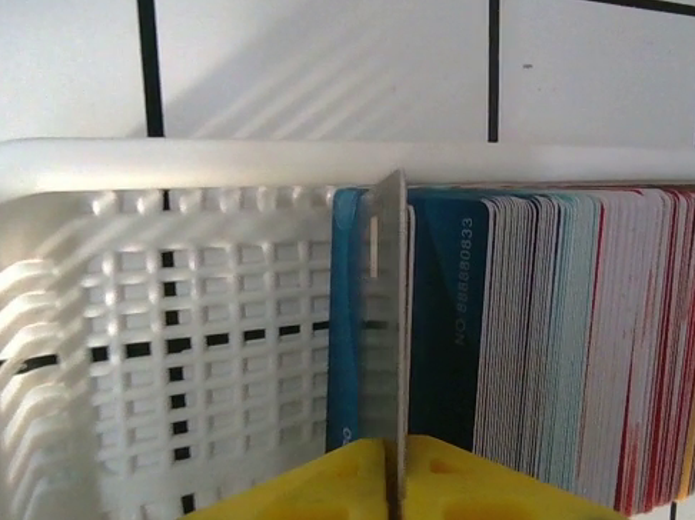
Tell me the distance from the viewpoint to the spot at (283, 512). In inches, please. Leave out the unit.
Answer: 2.8
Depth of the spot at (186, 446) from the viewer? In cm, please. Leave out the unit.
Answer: 15.2
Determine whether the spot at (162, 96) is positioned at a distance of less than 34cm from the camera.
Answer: Yes
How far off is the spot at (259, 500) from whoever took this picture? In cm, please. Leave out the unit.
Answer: 7.1
